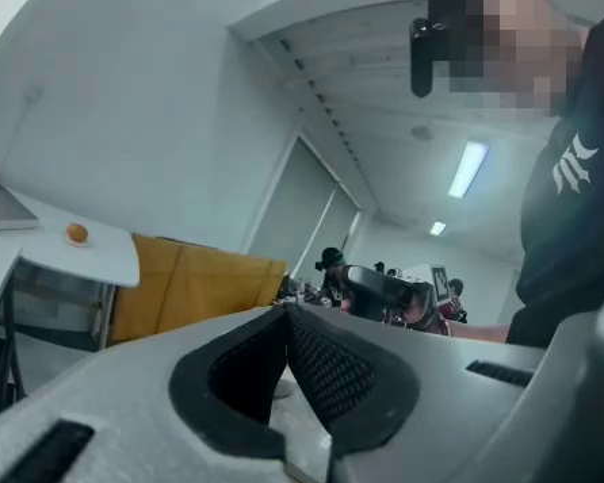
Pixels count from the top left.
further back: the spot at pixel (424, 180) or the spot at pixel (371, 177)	The spot at pixel (371, 177)
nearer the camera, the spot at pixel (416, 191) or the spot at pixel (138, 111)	The spot at pixel (138, 111)
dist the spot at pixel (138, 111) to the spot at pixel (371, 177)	3.4 m
